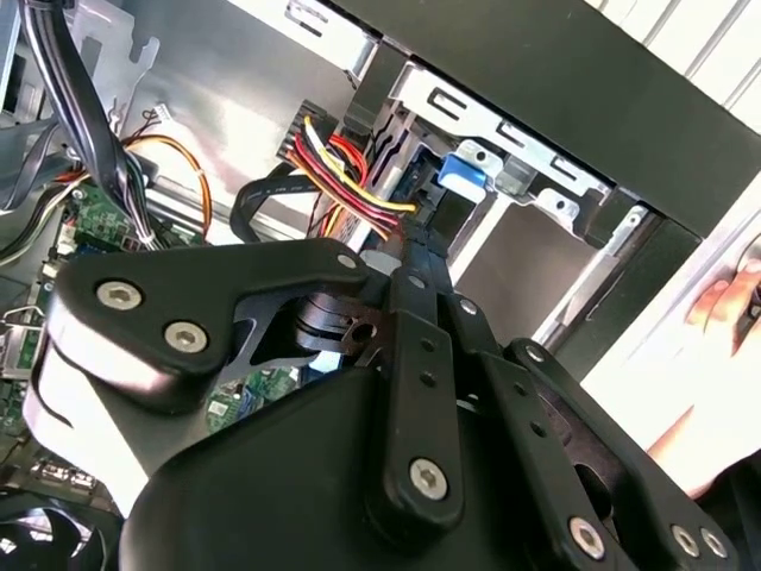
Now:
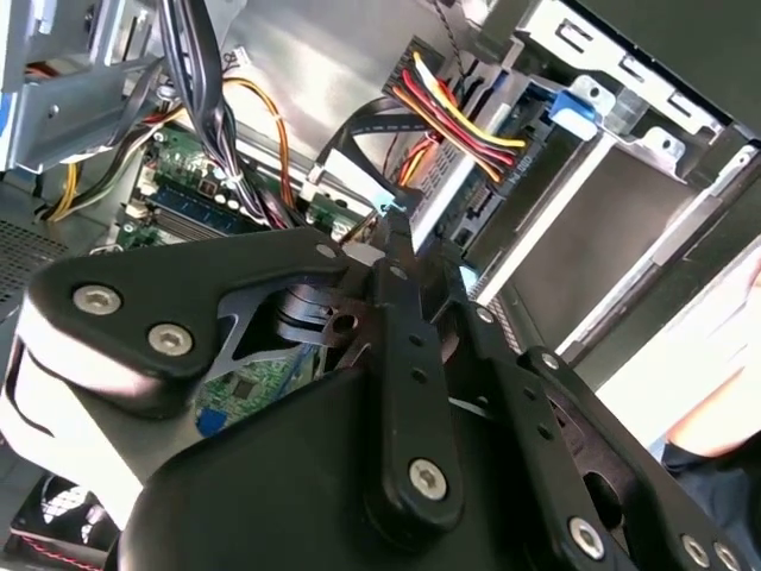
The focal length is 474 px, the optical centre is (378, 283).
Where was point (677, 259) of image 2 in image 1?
[581, 319]
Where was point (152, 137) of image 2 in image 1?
[70, 194]
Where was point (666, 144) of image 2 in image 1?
[560, 205]
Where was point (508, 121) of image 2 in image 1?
[401, 185]
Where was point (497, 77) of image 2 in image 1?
[400, 137]
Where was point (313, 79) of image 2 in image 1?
[238, 133]
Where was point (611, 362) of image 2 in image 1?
hidden
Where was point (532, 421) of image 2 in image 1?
on the gripper
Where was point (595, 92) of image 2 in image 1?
[481, 155]
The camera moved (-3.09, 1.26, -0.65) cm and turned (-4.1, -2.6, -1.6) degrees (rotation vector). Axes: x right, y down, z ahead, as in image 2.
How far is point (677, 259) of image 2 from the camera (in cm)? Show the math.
Match in image 1: (581, 319)
Lens distortion: small
With the camera's turn undone = (581, 319) rotated by (4.1, 2.6, 1.6) degrees = (606, 291)
Disparity in x = 606 - 677 = -71 px
Pixels from centre = 606 - 378 = 228 px
Depth = (focal length · move right - pixels from centre · move ahead) / disparity = (474 · (-3.09) - 228 · (-0.65)) / (-71) = (-1464.66 - (-148.2)) / (-71) = -1316.46 / (-71) = 18.5 cm
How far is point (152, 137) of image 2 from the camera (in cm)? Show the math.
Match in image 1: (70, 194)
Lens distortion: small
With the camera's turn undone = (70, 194) rotated by (4.1, 2.6, 1.6) degrees = (98, 153)
Disparity in x = 98 - 152 = -54 px
Pixels from centre = 98 - 378 = -280 px
Depth = (focal length · move right - pixels from centre · move ahead) / disparity = (474 · (-3.09) - (-280) · (-0.65)) / (-54) = (-1464.66 - 182) / (-54) = -1646.66 / (-54) = 30.5 cm
